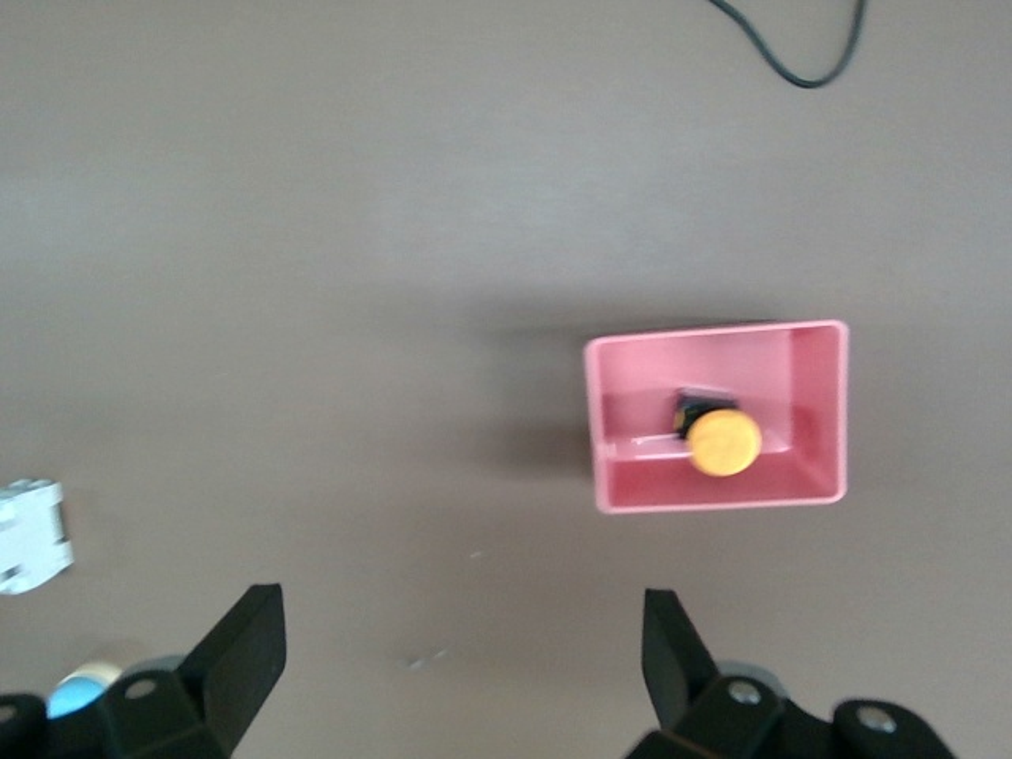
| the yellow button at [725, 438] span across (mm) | 39 |
